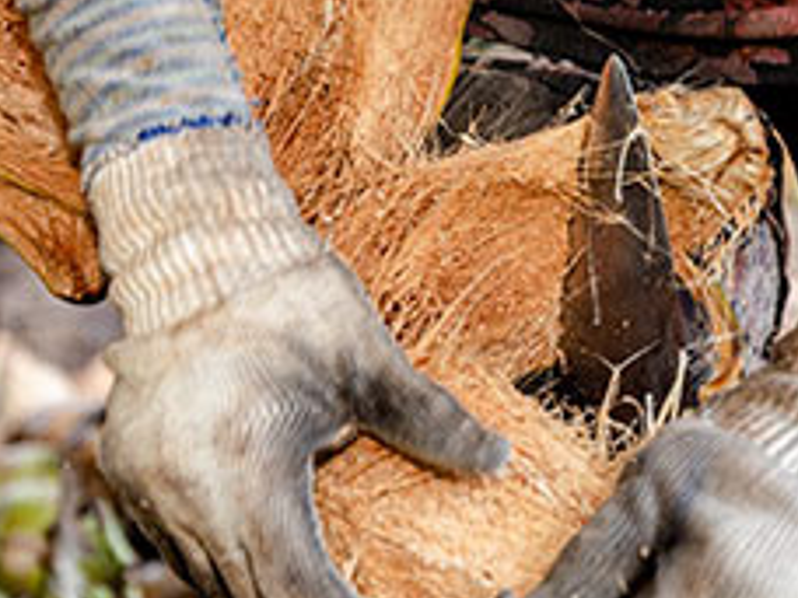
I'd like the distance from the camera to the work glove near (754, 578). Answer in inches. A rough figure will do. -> 46 in.
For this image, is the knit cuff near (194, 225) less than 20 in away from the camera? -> No.
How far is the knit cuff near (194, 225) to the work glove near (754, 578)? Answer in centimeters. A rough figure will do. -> 26 cm.
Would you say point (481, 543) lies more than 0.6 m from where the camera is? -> Yes.
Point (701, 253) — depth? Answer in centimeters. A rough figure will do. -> 133 cm.
